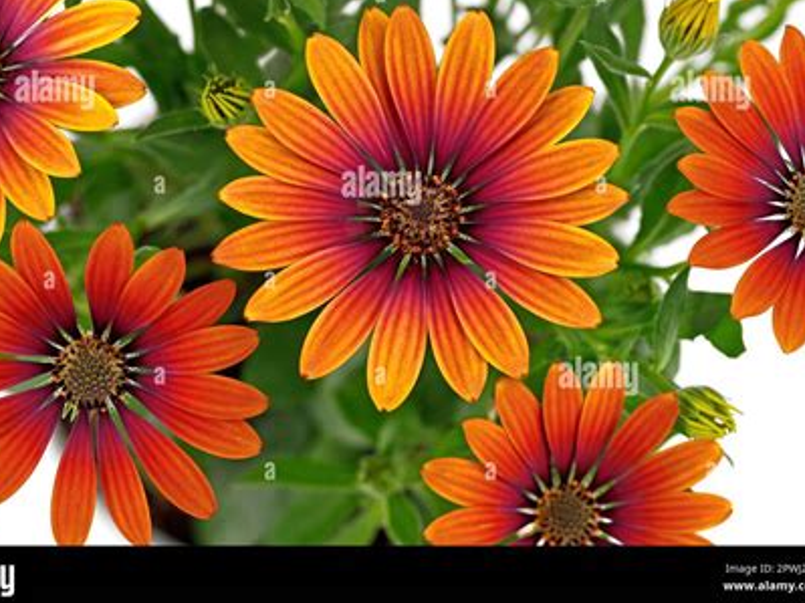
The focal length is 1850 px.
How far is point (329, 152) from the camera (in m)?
0.289
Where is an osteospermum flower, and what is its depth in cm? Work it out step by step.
Position in the image: (420, 206)
Endpoints: (222, 243), (618, 190)
Size in the image = √((618 - 222)² + (243 - 190)²) = 400 px
True size ≈ 6.2 cm
Distance from the camera = focal length · true size / size in the image = 1850 · 6.2 / 400 = 28.7 cm
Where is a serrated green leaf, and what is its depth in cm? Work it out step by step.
Position in the image: (614, 61)
Endpoints: (582, 45), (648, 77)
Size in the image = √((648 - 582)² + (77 - 45)²) = 73 px
True size ≈ 1.2 cm
Distance from the camera = focal length · true size / size in the image = 1850 · 1.2 / 73 = 30.4 cm
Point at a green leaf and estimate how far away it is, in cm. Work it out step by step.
Position in the image: (301, 474)
Endpoints: (241, 476), (356, 474)
Size in the image = √((356 - 241)² + (476 - 474)²) = 115 px
True size ≈ 2.1 cm
Distance from the camera = focal length · true size / size in the image = 1850 · 2.1 / 115 = 33.8 cm
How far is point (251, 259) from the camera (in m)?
0.279
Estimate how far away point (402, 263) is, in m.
0.301
